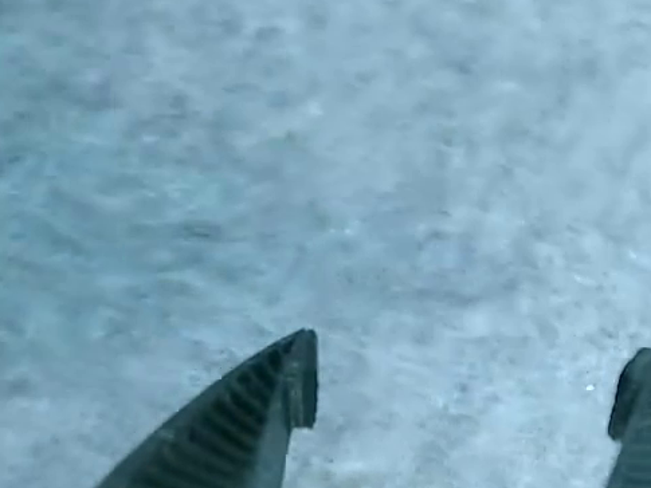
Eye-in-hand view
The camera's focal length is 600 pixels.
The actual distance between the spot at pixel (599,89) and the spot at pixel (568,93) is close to 0.8 cm.
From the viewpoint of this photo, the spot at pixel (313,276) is 14.1 cm away.
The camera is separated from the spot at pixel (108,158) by 13.6 cm.
